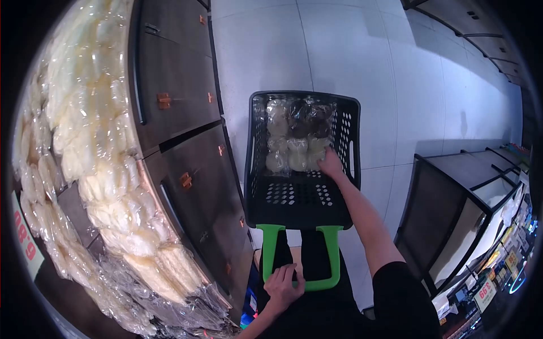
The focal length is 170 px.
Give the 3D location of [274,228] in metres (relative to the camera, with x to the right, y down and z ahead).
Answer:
(-0.012, 0.174, 0.558)

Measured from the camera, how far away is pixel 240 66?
907 millimetres

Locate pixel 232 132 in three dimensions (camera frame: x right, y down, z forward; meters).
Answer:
(-0.301, -0.280, 1.094)

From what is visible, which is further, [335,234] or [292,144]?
[292,144]

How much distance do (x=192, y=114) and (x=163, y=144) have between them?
22.9 centimetres

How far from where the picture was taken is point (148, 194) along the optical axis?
35.9cm

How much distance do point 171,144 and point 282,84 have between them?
0.739 meters

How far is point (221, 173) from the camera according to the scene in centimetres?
89.0

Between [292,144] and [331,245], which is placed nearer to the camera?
[331,245]

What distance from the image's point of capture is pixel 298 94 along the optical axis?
0.724 m

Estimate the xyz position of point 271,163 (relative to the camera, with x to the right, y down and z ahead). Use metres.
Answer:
(-0.034, -0.059, 0.866)

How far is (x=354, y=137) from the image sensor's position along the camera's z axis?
55.9 cm

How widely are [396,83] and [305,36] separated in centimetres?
67.0

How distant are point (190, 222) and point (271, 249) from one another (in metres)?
0.288

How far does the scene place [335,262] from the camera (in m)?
0.455

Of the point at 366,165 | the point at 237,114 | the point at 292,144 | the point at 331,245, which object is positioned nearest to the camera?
the point at 331,245

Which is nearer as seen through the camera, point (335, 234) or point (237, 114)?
point (335, 234)

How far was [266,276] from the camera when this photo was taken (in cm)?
43.1

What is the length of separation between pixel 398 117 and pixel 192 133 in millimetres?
1253

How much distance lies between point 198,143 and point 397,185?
1408 millimetres

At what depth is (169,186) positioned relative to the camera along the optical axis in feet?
1.484

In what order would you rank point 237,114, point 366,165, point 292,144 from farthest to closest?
point 366,165 > point 237,114 > point 292,144

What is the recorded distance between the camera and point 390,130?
1.018 m
